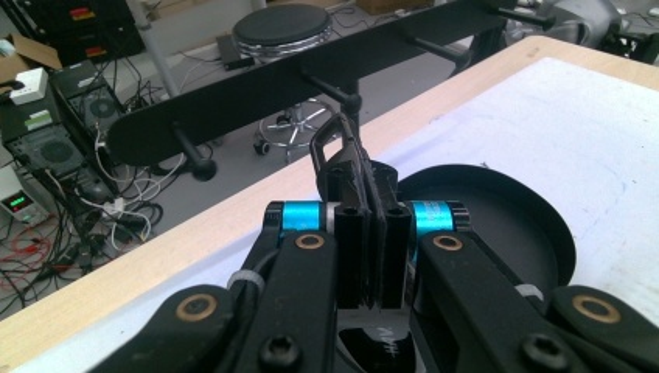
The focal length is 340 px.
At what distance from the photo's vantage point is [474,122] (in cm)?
42.1

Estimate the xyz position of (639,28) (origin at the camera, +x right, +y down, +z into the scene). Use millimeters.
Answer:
(1427, -728, 1549)

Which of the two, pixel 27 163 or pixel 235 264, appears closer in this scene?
pixel 235 264

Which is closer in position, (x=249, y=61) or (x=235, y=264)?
(x=235, y=264)

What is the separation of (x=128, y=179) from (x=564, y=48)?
1.483 meters

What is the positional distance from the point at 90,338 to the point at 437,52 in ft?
1.082

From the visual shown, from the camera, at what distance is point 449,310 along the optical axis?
0.060 metres

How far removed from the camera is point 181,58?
209.5 cm

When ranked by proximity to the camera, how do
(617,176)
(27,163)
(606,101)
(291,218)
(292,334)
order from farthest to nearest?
(27,163) → (606,101) → (617,176) → (291,218) → (292,334)

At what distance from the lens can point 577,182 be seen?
34.2cm

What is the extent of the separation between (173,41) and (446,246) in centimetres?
183.5

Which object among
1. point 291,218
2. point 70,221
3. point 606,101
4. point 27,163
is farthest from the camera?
point 70,221

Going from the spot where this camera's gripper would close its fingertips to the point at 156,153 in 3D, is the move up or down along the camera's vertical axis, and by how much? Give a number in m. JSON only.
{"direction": "up", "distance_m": 0.022}

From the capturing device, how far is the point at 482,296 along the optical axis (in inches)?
2.27

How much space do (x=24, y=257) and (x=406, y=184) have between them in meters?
1.412

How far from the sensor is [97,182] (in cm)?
123.5

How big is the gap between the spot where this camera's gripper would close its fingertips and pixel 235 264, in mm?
227

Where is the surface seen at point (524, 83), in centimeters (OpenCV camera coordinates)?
(27.7, -14.7, 47.6)

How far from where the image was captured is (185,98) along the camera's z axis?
14.0 cm

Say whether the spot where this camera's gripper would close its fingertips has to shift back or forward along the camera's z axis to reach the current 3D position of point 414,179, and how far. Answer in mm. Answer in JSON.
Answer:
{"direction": "forward", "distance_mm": 212}

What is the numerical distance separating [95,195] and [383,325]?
4.774ft

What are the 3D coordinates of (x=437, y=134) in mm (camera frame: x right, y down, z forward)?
(131, -64, 411)

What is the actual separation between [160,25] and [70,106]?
1.808 ft

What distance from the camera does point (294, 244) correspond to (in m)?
0.073

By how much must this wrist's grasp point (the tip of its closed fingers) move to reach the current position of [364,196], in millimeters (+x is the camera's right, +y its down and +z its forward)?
(0, -5, -20)

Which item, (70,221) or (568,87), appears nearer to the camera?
(568,87)

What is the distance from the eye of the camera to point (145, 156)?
0.142 meters
